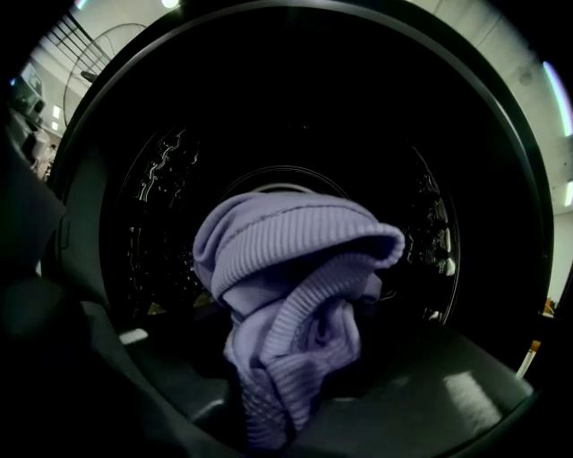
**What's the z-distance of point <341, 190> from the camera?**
44.8 cm

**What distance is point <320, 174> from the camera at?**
44.5 cm

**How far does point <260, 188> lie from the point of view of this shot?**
46.5 cm

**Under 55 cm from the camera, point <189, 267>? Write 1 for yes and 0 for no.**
1

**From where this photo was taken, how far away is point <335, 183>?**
44.6 cm

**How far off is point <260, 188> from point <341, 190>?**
28.8 cm

